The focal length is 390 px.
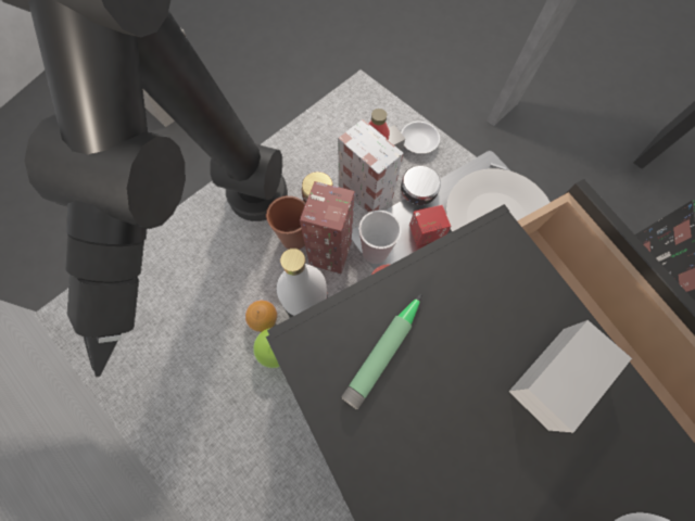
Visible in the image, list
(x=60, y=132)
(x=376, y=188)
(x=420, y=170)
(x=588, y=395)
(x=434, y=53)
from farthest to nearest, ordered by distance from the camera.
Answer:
(x=434, y=53), (x=420, y=170), (x=376, y=188), (x=60, y=132), (x=588, y=395)

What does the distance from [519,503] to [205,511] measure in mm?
558

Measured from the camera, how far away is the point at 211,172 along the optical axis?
73.1 centimetres

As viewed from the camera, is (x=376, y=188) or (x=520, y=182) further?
(x=520, y=182)

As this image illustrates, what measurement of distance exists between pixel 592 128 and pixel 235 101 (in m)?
1.923

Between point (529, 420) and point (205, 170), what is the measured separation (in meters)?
1.924

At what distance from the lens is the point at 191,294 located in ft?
2.556

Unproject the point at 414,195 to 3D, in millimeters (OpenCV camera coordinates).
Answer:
(143, -139, 832)

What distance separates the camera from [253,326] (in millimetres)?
714

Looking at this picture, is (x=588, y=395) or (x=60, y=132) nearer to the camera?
(x=588, y=395)

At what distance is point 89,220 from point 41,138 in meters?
0.086

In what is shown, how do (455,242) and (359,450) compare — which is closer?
(359,450)

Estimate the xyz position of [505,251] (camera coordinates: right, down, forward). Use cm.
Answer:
(15.0, -0.9, 36.8)

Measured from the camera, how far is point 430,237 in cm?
79.8

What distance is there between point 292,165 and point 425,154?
31.1 cm

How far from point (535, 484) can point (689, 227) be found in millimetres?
482

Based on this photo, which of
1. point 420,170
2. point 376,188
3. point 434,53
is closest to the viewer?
point 376,188

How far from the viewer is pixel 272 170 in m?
0.743

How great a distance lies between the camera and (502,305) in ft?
1.142

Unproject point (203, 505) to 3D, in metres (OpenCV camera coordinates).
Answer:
(-0.240, 0.409, 0.647)

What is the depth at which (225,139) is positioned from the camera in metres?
0.575

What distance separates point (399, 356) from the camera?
330mm

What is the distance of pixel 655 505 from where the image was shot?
293mm
